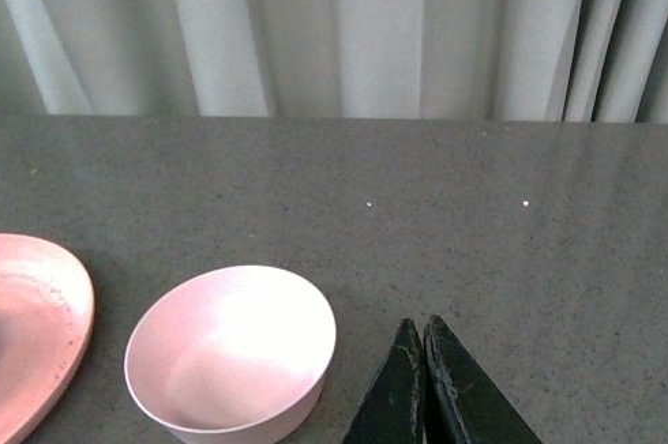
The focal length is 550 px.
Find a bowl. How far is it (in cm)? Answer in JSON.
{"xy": [228, 357], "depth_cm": 35.2}
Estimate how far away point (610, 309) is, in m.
0.392
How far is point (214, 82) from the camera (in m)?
0.618
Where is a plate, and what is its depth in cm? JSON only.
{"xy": [25, 292], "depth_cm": 39.7}
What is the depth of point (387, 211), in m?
0.490
